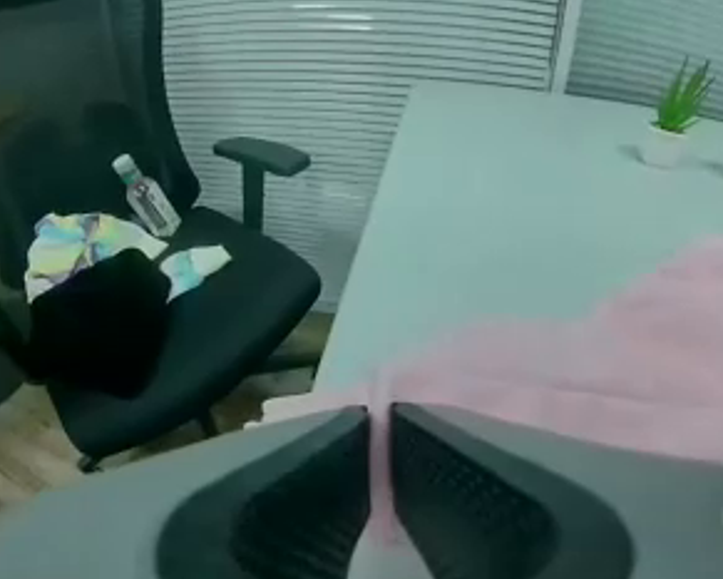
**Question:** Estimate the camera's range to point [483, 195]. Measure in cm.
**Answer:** approximately 30.0 centimetres

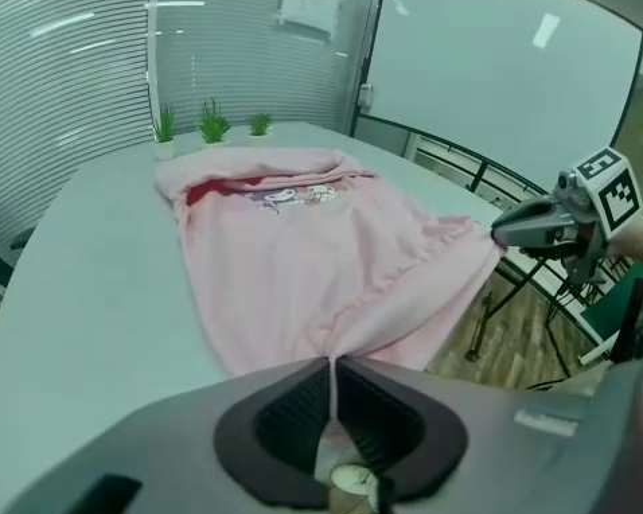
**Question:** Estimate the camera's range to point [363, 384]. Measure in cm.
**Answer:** approximately 8.3 centimetres

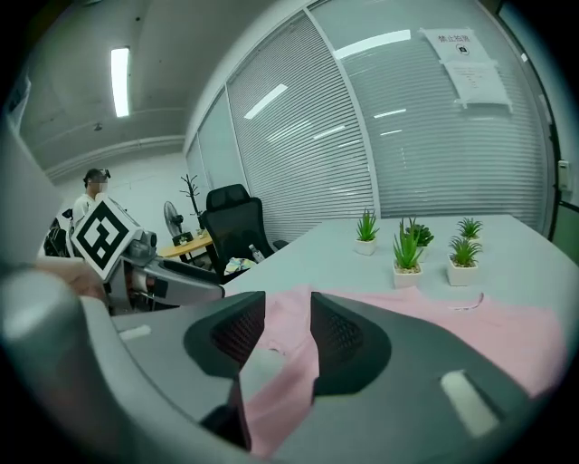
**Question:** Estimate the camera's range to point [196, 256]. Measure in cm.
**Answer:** approximately 257.1 centimetres

